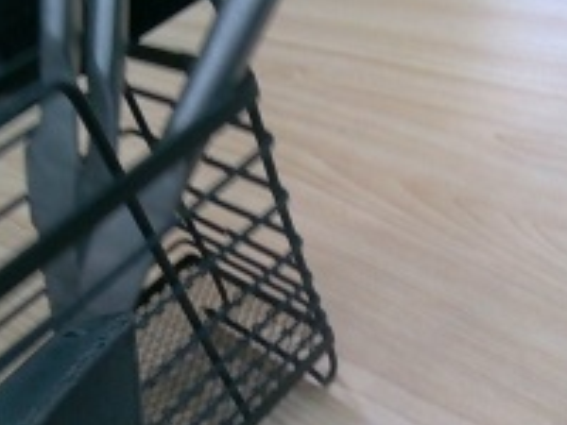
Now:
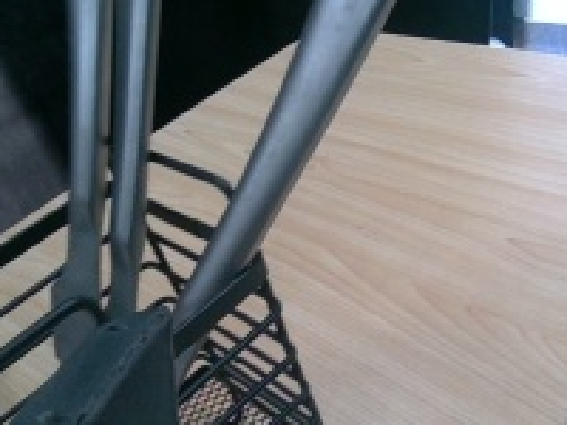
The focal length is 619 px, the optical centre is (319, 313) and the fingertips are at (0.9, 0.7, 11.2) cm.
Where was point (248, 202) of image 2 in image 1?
[235, 15]
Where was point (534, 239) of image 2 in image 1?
[521, 134]
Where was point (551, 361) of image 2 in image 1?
[543, 246]
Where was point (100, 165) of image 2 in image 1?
[74, 1]
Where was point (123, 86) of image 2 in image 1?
out of view
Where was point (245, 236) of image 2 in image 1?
[236, 51]
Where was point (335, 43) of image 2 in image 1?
out of view
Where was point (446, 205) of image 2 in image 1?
[430, 106]
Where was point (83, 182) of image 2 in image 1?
[61, 21]
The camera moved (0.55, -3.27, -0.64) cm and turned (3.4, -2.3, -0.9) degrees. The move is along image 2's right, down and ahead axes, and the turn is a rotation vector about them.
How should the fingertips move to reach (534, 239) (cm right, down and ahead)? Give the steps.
Match in image 1: (521, 134)
Lens distortion: small
With the camera's turn undone = (521, 134) rotated by (-3.4, 2.3, 0.9) degrees = (548, 174)
Parallax in y = 174 - 239 = -65 px
Pixels from centre = 174 - 313 = -139 px
Depth = (focal length · move down - pixels from centre · move ahead) / parallax = (619 · (-3.27) - (-139) · (-0.64)) / (-65) = (-2024.13 - 88.96) / (-65) = -2113.09 / (-65) = 32.5 cm
Right of the camera = (x - centre x) · depth / focal length = (534 - 319) · 32.5 / 619 = 11.3 cm
Down from the camera = (y - centre y) · depth / focal length = (239 - 313) · 32.5 / 619 = -3.9 cm
Offset = (right, down, depth) - fingertips = (11.3, -3.9, 32.5) - (0.9, 0.7, 11.2) = (10.4, -4.6, 21.3) cm
Between the fingers? no
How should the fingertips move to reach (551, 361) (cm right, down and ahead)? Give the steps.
Match in image 1: (543, 246)
Lens distortion: small
With the camera's turn undone = (543, 246) rotated by (-3.4, 2.3, 0.9) degrees = (571, 286)
Parallax in y = 286 - 361 = -75 px
Pixels from centre = 286 - 313 = -27 px
Depth = (focal length · move down - pixels from centre · move ahead) / parallax = (619 · (-3.27) - (-27) · (-0.64)) / (-75) = (-2024.13 - 17.28) / (-75) = -2041.41 / (-75) = 27.2 cm
Right of the camera = (x - centre x) · depth / focal length = (551 - 319) · 27.2 / 619 = 10.2 cm
Down from the camera = (y - centre y) · depth / focal length = (361 - 313) · 27.2 / 619 = 2.1 cm
Offset = (right, down, depth) - fingertips = (10.2, 2.1, 27.2) - (0.9, 0.7, 11.2) = (9.3, 1.4, 16.0) cm
Between the fingers? no
